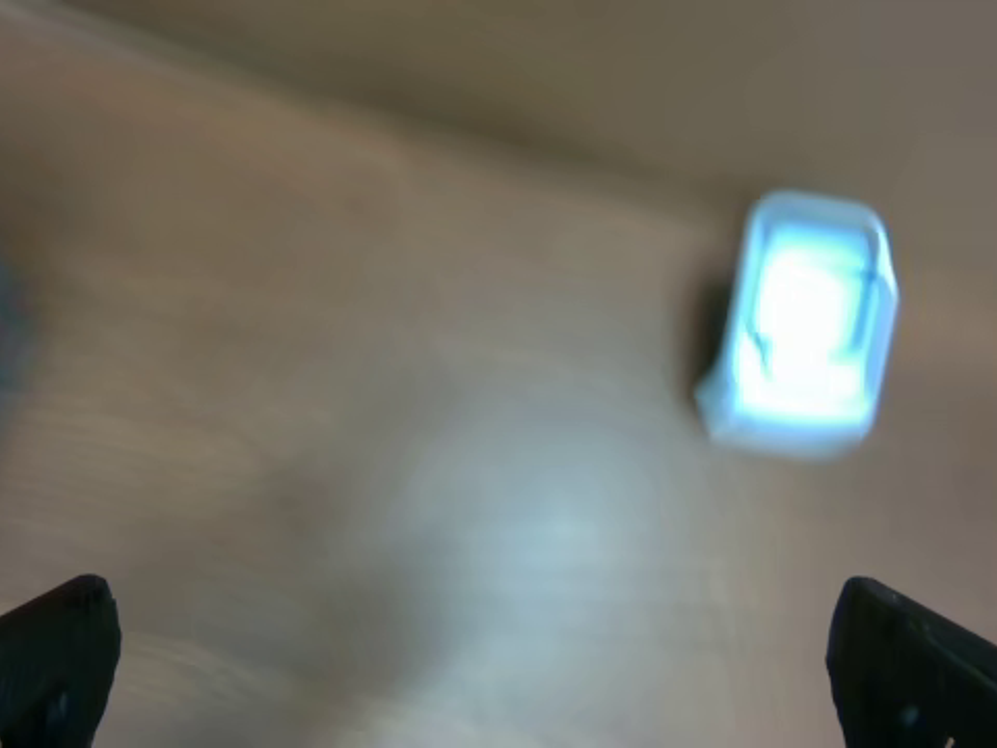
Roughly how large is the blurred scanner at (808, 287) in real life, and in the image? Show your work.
Actual span ≈ 17.0 cm
Edges: (776, 451), (827, 196)
Apparent span = sqrt((827 - 776)^2 + (451 - 196)^2) = 260 px
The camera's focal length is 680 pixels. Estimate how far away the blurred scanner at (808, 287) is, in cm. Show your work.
Depth = focal length * actual span / apparent span = 680 * 17.0 / 260 = 44.5 cm
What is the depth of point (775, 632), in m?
0.427
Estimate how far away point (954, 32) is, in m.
0.332
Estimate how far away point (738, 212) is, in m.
0.508
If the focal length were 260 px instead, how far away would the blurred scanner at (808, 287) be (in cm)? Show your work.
Depth = focal length * actual span / apparent span = 260 * 17.0 / 260 = 17.0 cm
